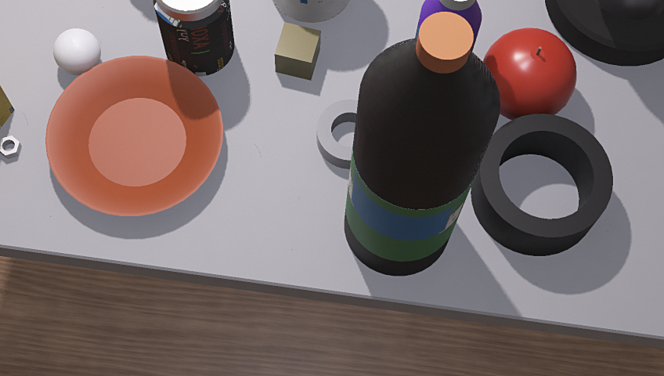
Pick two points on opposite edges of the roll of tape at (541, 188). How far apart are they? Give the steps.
Physical size ≈ 11.5 cm
Edge pixels: (516, 251), (570, 120)
Size in the image = √((570 − 516)² + (251 − 120)²) = 142 px
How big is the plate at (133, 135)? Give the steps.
Physical size ≈ 14.6 cm
Edge pixels: (45, 135), (222, 135)
Size in the image = 222 − 45 = 177 px
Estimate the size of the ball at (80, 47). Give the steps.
Physical size ≈ 3.9 cm
Edge pixels: (56, 62), (96, 39)
Size in the image = √((96 − 56)² + (62 − 39)²) = 46 px
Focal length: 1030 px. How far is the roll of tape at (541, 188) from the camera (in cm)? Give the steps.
Depth = focal length × physical size ÷ size in the image = 1030 × 11.5 ÷ 142 = 83.4 cm
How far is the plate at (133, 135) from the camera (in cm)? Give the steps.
Depth = focal length × physical size ÷ size in the image = 1030 × 14.6 ÷ 177 = 85.0 cm
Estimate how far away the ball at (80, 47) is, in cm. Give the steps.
Depth = focal length × physical size ÷ size in the image = 1030 × 3.9 ÷ 46 = 87.3 cm
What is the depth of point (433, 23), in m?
0.568
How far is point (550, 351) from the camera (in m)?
1.445
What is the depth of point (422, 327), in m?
1.452
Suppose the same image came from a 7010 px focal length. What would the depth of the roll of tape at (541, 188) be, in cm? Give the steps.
Depth = focal length × physical size ÷ size in the image = 7010 × 11.5 ÷ 142 = 567.7 cm
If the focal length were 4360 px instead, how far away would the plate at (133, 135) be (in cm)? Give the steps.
Depth = focal length × physical size ÷ size in the image = 4360 × 14.6 ÷ 177 = 359.6 cm
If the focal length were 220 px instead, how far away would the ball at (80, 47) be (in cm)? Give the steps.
Depth = focal length × physical size ÷ size in the image = 220 × 3.9 ÷ 46 = 18.7 cm
